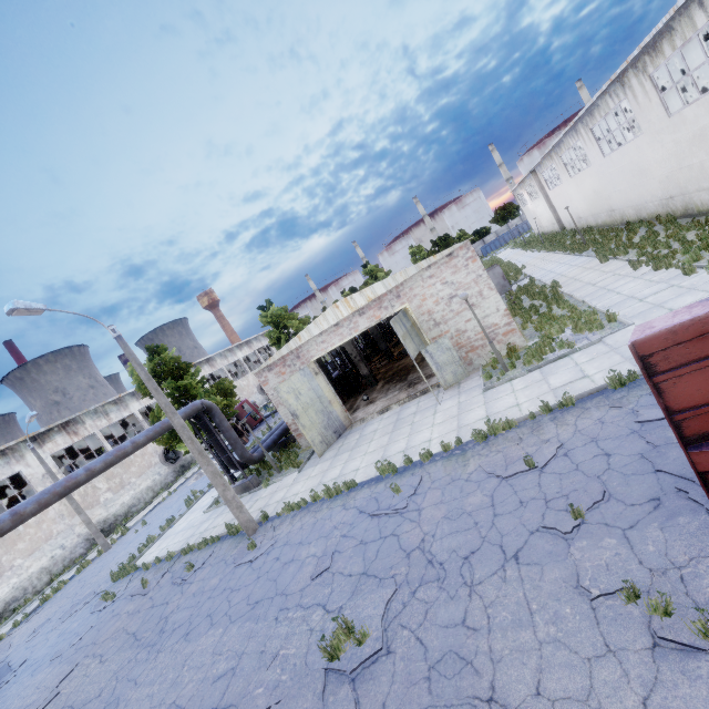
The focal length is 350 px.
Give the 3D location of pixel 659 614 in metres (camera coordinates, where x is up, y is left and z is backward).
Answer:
(-3.03, -3.56, -4.13)

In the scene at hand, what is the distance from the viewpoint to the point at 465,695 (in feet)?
15.1

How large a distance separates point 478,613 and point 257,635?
5.25 m

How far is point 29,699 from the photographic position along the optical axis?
11.2 meters

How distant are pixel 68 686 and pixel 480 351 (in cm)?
1798

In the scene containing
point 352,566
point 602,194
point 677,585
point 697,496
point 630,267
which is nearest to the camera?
point 677,585

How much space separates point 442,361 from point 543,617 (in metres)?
10.5

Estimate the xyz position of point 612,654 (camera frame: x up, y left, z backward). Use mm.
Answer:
(-3513, -3020, -4156)

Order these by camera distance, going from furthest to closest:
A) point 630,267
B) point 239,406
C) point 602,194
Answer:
point 239,406 > point 602,194 > point 630,267

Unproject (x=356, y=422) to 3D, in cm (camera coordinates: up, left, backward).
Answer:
(-352, -9, -1830)

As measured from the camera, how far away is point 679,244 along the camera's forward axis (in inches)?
595

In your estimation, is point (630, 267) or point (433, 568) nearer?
point (433, 568)

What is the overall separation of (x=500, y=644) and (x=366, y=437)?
430 inches

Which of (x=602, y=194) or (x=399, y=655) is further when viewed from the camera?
(x=602, y=194)

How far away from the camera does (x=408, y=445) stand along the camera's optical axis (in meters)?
12.5

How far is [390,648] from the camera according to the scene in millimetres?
5812

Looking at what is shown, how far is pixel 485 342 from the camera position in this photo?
1535 centimetres

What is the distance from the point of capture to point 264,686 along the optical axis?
645 centimetres

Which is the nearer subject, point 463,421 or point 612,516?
point 612,516

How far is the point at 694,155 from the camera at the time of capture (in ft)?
51.5

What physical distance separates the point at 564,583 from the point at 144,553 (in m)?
20.8

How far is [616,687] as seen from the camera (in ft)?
12.7

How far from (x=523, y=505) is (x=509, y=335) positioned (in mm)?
9422
